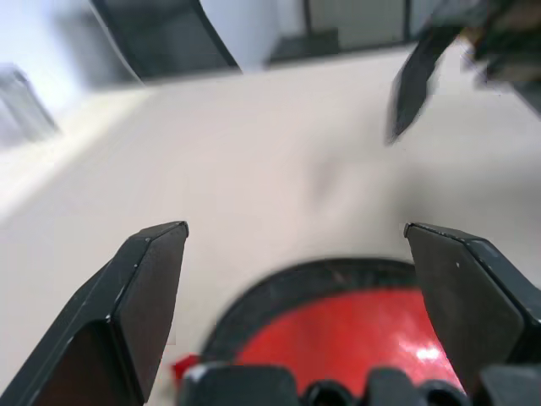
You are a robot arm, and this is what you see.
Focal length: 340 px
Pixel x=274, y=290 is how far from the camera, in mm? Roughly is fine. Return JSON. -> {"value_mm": 231}
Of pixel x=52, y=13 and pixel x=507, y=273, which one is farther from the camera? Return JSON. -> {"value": "pixel x=52, y=13"}
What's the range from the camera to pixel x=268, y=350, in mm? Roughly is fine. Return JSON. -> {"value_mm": 202}
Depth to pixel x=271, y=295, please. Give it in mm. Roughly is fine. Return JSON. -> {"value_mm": 229}
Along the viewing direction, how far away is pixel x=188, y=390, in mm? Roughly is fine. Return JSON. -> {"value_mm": 50}
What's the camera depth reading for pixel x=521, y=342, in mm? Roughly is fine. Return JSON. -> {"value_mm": 59}
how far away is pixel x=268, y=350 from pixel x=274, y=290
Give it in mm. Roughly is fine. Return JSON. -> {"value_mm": 42}
